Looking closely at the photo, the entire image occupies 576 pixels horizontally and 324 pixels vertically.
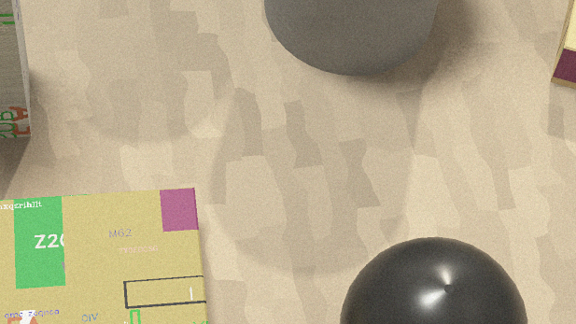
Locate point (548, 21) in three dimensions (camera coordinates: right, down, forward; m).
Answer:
(0.125, -0.067, 0.692)

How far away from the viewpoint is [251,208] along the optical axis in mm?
626

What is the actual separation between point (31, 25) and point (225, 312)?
16.9cm

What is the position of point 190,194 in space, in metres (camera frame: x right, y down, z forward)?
(-0.040, 0.013, 0.597)

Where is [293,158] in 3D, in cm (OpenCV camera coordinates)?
(0.2, -0.2, 64.1)

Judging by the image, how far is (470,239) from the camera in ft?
2.053

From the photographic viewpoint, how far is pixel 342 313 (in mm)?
557

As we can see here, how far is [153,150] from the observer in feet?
2.091

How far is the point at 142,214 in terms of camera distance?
591 millimetres

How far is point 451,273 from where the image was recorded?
0.534 metres

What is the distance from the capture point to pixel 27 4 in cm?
67.4

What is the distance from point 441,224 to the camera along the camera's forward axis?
629mm

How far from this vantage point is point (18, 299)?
1.860 ft
